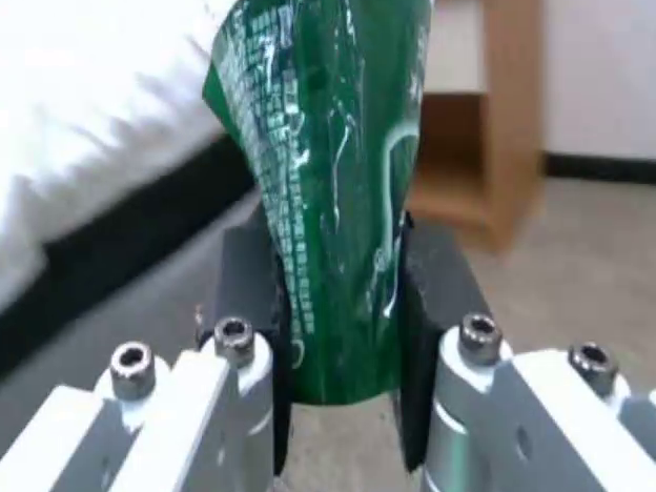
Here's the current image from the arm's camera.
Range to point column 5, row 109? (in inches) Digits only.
26.9

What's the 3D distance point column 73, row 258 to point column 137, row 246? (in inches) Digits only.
4.8

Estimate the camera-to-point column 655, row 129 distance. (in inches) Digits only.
46.2

